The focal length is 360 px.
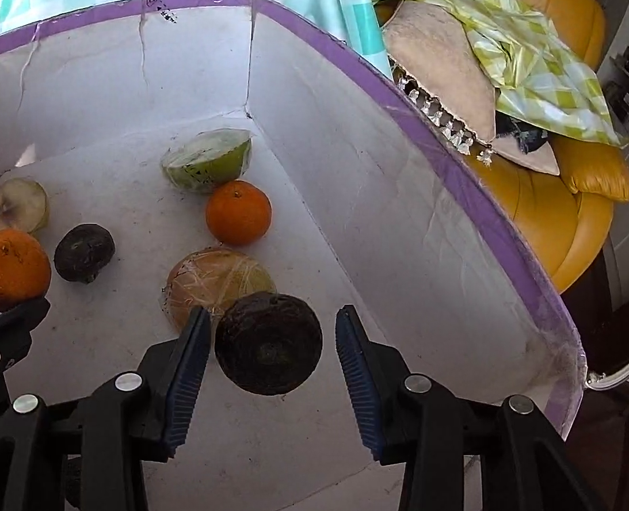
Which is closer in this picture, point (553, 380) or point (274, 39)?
point (553, 380)

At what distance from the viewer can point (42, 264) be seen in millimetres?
116

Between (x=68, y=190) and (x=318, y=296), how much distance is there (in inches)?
7.71

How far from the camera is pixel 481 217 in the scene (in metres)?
0.13

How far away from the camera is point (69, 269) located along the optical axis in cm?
16.4

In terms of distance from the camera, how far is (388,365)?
90 millimetres

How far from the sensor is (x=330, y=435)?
172 millimetres

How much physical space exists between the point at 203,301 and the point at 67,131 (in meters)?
0.19

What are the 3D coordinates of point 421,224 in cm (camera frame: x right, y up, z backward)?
(5.0, 1.4, -15.9)

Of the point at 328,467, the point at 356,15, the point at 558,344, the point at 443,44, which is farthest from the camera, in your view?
the point at 443,44

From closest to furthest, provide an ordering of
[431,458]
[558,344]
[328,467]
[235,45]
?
1. [431,458]
2. [558,344]
3. [328,467]
4. [235,45]

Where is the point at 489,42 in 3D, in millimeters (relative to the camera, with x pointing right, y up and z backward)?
(400, 450, -605)

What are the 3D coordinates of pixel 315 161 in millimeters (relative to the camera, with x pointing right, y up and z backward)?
(1, 61, -226)

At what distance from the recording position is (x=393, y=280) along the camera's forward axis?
0.19 m

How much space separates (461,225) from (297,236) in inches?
4.82

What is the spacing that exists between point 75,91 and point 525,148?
864 mm

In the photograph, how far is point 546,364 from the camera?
10.7 cm

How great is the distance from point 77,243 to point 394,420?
7.40 inches

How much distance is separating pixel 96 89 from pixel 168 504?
27.9cm

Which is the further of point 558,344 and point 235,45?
point 235,45

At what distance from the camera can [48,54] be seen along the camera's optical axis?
16.5 centimetres

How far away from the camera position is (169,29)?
205 mm
